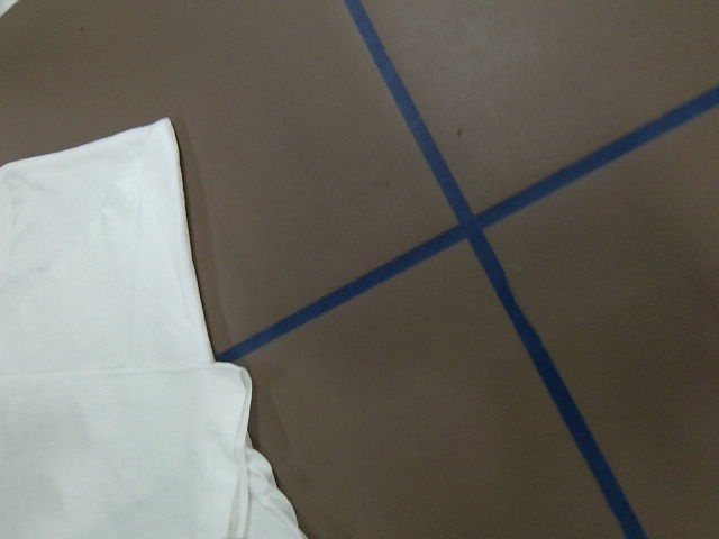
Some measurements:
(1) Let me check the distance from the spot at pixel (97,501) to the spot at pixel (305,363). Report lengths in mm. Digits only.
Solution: 197
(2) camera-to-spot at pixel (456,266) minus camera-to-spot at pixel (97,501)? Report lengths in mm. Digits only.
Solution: -68
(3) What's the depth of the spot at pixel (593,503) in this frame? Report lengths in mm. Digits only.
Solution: 275
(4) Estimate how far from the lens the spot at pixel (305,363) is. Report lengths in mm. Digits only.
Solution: 342
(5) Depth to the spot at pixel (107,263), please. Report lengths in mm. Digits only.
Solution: 407
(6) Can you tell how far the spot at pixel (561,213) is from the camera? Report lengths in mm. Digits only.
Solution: 297
